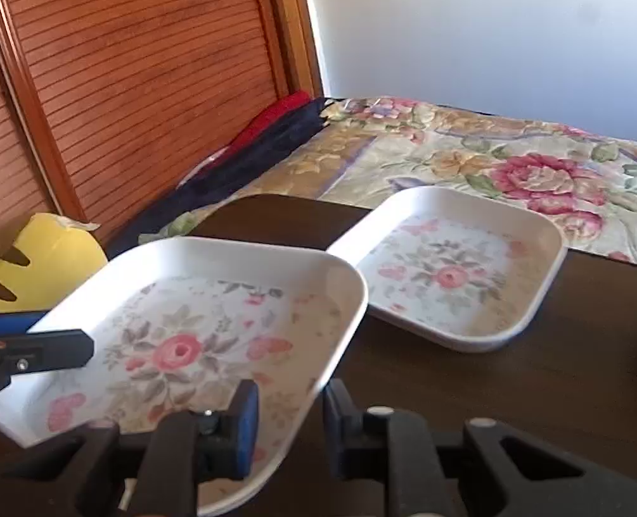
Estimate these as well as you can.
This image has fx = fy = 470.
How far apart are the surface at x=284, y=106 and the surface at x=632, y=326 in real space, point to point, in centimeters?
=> 107.7 cm
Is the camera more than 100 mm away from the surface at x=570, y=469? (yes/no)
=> no
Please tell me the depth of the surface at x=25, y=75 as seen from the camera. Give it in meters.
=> 0.616 m
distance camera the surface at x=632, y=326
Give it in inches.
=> 9.1 in
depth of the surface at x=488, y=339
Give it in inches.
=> 9.3 in
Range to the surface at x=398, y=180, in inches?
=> 37.5 in
